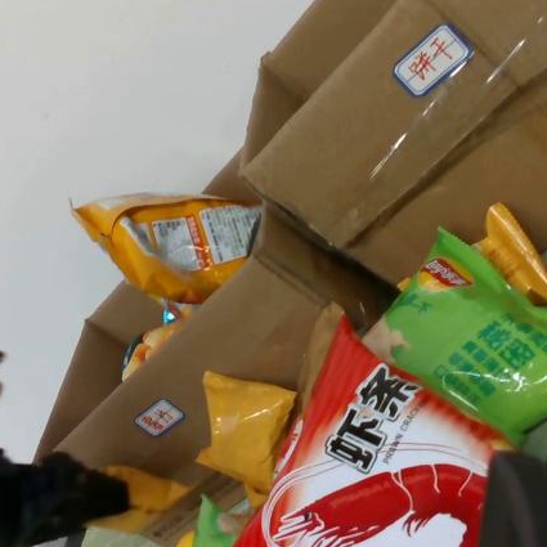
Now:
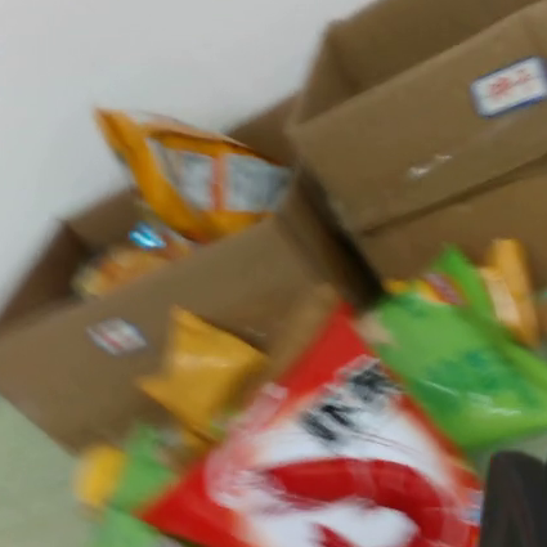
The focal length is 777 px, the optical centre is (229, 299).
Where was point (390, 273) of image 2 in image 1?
[399, 275]
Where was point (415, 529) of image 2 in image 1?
[466, 528]
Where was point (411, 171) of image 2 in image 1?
[369, 171]
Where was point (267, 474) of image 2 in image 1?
[309, 515]
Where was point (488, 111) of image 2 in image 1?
[419, 89]
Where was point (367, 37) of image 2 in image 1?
[303, 58]
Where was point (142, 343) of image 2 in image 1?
[177, 415]
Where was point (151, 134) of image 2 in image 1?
[120, 216]
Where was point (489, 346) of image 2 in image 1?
[503, 317]
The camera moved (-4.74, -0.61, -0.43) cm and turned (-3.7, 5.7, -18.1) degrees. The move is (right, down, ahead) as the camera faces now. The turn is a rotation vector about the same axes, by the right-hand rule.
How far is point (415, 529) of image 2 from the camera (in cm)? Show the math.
In image 1: (466, 528)
Lens distortion: small
Corrected for the turn = (466, 528) rotated by (3.7, -5.7, 18.1) degrees = (310, 519)
Disparity in x = 310 - 415 = -105 px
Pixels from centre = 310 - 229 = 81 px
Depth = (focal length · move right - pixels from centre · move ahead) / disparity = (777 · (-4.74) - 81 · (-0.43)) / (-105) = (-3682.98 - (-34.83)) / (-105) = -3648.15 / (-105) = 34.7 cm
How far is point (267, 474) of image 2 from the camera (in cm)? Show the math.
In image 1: (309, 515)
Lens distortion: small
Corrected for the turn = (309, 515) rotated by (3.7, -5.7, 18.1) degrees = (170, 464)
Disparity in x = 170 - 267 = -97 px
Pixels from centre = 170 - 229 = -59 px
Depth = (focal length · move right - pixels from centre · move ahead) / disparity = (777 · (-4.74) - (-59) · (-0.43)) / (-97) = (-3682.98 - 25.37) / (-97) = -3708.35 / (-97) = 38.2 cm
